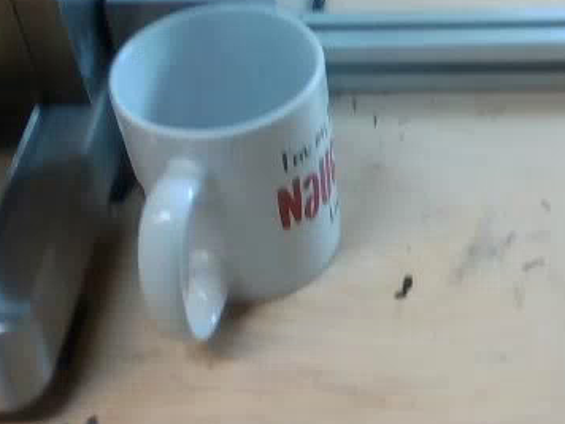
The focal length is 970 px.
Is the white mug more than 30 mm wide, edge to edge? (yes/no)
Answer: yes
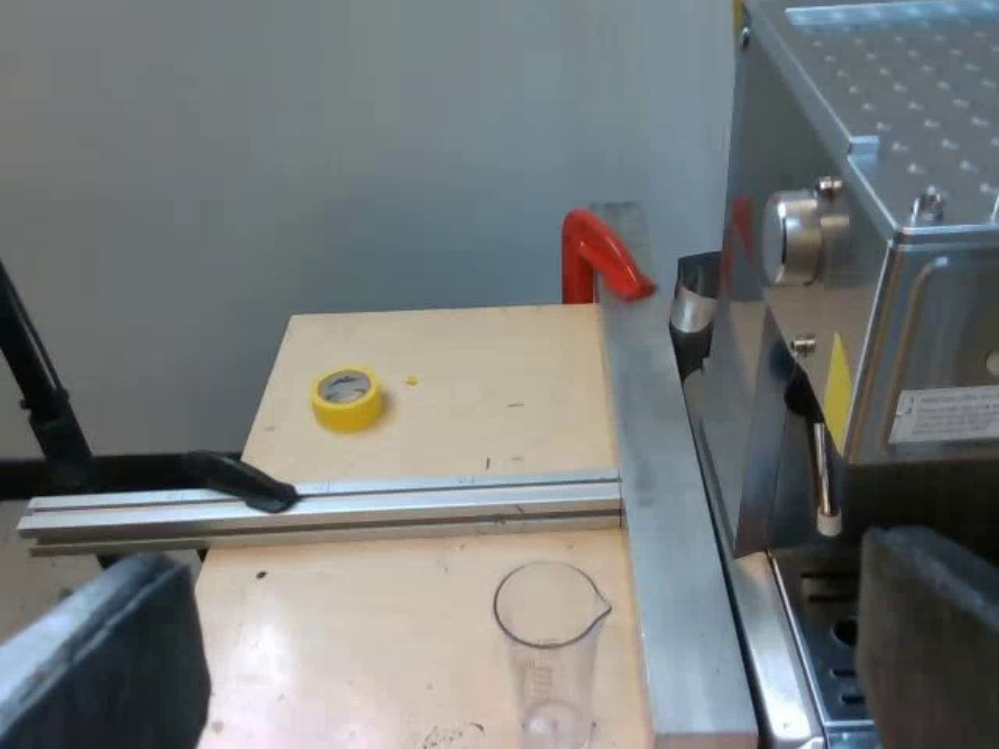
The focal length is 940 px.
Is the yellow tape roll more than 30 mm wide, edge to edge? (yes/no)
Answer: yes
